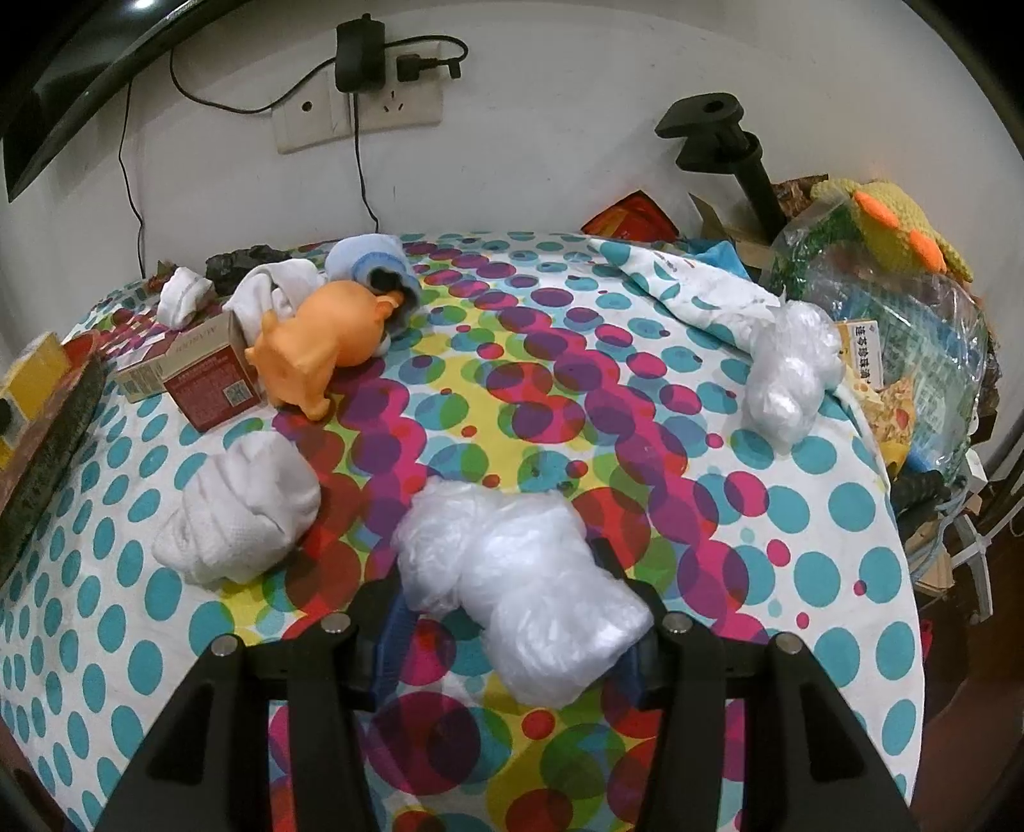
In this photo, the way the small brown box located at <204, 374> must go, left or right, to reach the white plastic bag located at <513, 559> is right.
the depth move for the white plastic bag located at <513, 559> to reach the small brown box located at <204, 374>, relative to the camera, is farther
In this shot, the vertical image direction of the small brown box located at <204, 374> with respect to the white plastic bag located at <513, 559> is up.
